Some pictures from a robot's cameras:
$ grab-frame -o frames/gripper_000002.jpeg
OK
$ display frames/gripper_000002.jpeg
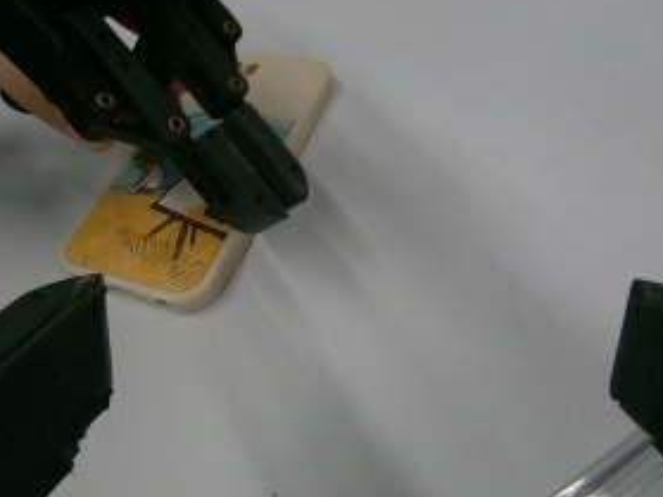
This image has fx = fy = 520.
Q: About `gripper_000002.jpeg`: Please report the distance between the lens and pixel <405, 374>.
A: Approximately 188 millimetres.
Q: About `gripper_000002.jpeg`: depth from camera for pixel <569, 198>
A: I'd estimate 229 millimetres.
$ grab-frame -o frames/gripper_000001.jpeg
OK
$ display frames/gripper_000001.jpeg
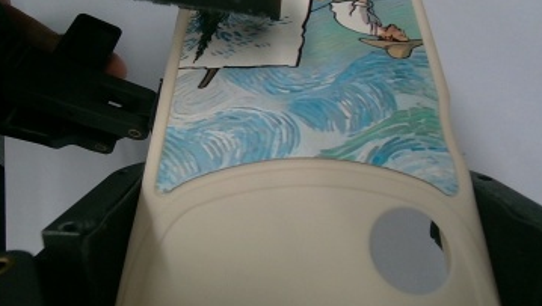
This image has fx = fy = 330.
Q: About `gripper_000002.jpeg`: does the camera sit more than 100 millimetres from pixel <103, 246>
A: yes
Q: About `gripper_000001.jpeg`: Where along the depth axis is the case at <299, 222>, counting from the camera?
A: Its depth is about 65 millimetres.
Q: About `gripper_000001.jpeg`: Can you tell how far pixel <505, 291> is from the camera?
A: Its depth is about 65 millimetres.
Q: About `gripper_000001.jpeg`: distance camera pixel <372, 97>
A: It's about 77 millimetres away.
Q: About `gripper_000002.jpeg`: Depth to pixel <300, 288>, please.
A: Pixel <300, 288> sits about 215 millimetres away.
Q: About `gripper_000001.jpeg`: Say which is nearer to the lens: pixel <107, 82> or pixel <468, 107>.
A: Pixel <107, 82>, by the look of it.
